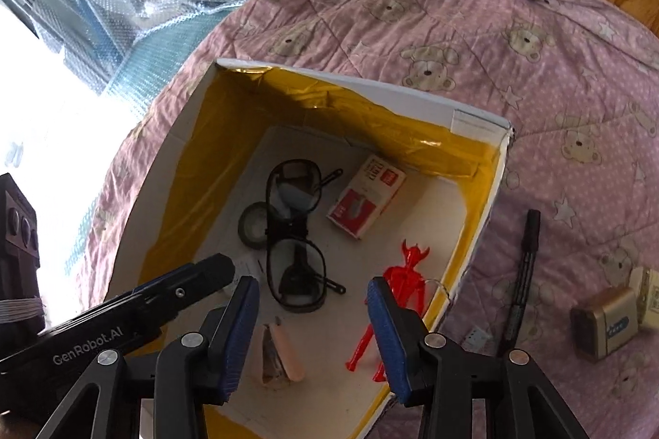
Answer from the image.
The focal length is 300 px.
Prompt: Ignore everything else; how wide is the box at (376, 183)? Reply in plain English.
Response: The box at (376, 183): about 3.8 cm.

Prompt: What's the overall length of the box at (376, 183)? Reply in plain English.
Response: 6.9 cm, roughly.

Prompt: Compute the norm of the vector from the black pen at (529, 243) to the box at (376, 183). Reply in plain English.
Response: Straight line: 14.4 cm.

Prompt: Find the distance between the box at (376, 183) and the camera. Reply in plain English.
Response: About 24.6 cm from the camera.

